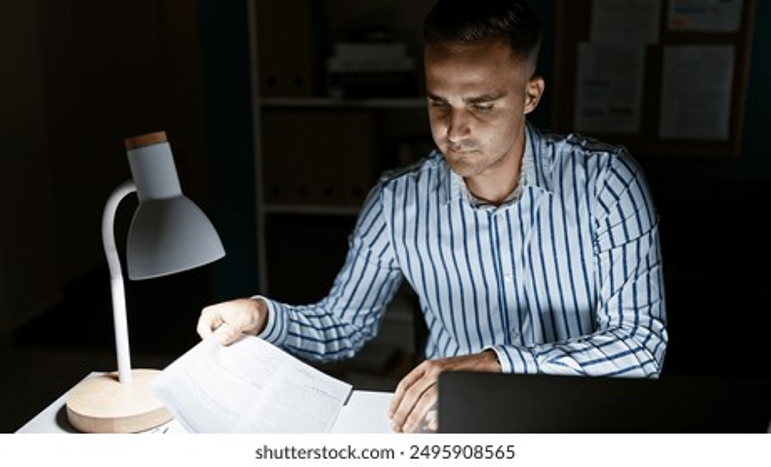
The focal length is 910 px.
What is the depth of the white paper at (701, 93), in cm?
302.7
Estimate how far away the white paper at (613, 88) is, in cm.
309.0
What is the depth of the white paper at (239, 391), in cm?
127.1
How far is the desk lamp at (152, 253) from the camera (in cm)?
118.3
